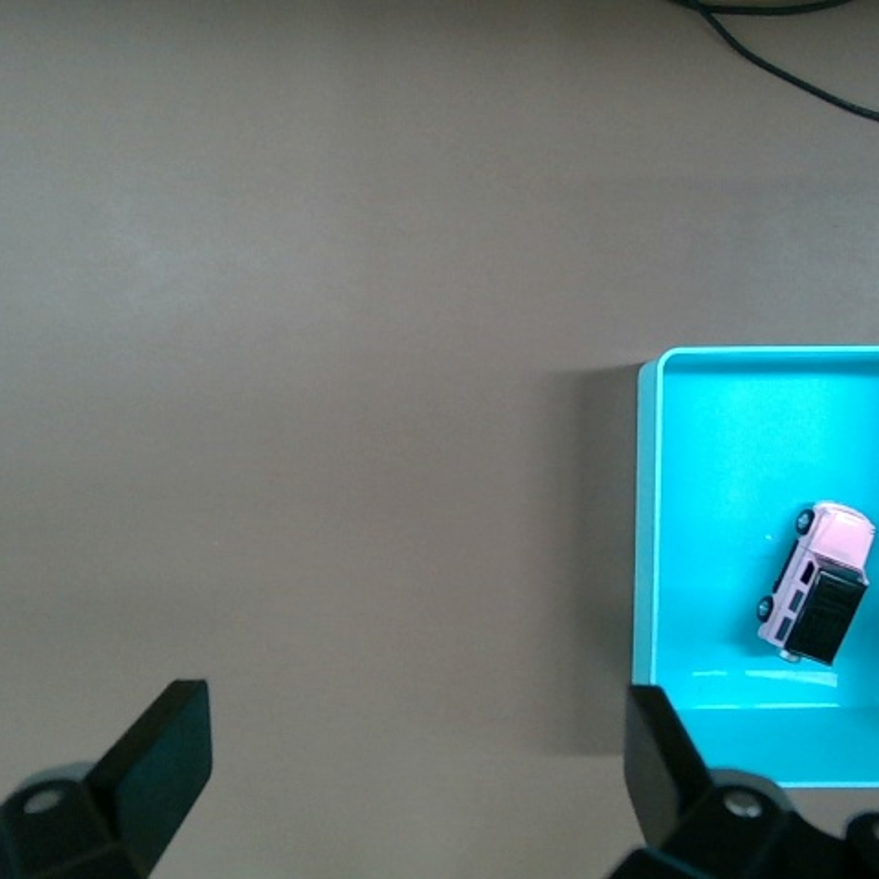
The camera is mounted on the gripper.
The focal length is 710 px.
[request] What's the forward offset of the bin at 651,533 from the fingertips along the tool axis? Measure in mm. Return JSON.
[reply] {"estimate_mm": 297}
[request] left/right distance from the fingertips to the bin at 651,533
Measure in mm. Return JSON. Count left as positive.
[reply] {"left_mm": -131}
